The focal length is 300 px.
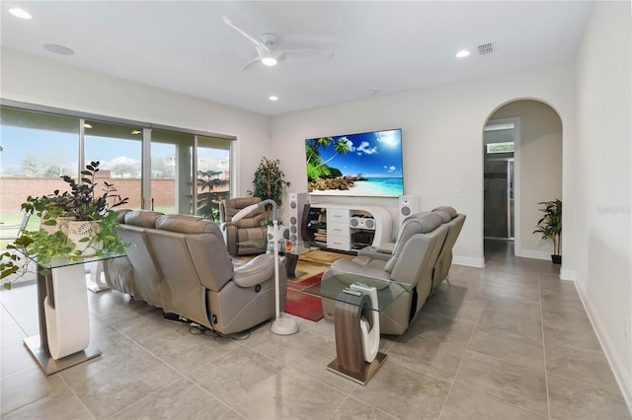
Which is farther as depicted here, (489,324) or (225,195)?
(225,195)

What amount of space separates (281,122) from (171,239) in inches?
200

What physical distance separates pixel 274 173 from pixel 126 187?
110 inches

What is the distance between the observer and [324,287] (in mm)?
2199

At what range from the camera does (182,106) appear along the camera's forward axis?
5.21 meters

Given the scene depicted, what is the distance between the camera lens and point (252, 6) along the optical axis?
8.77 feet

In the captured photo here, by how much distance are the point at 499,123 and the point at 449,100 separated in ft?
4.51

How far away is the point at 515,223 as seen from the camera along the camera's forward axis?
525 centimetres

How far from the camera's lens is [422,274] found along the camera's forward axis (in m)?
2.41

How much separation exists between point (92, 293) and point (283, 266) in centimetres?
239

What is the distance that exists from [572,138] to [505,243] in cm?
302

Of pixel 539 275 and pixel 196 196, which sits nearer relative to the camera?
pixel 539 275

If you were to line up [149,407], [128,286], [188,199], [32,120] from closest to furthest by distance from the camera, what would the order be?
1. [149,407]
2. [128,286]
3. [32,120]
4. [188,199]

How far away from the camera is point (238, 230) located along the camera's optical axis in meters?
5.26

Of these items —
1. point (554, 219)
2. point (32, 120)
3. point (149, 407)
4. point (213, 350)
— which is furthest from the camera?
point (554, 219)

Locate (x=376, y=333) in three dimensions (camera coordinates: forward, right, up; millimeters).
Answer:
(2086, 416, -849)

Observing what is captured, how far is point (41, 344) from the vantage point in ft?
7.39

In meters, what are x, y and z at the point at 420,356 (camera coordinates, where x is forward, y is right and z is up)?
(2.19, 0.75, -1.05)

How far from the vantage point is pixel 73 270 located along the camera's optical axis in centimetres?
210

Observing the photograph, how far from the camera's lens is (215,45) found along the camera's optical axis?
11.2ft

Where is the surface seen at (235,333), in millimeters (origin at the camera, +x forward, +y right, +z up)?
(2537, -670, -1032)

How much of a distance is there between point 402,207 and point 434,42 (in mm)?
2369

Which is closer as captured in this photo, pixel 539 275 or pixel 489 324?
pixel 489 324
